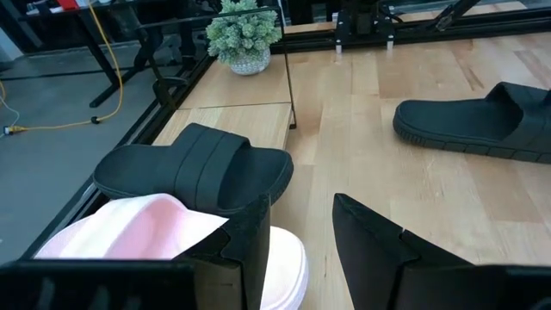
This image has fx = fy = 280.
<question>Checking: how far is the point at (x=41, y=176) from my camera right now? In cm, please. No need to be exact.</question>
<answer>It's 199cm away.</answer>
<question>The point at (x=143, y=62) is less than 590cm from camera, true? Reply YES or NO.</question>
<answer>YES</answer>
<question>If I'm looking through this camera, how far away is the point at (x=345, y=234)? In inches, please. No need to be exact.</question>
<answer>Looks like 4in.</answer>
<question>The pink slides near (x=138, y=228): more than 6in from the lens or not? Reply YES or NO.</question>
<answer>YES</answer>
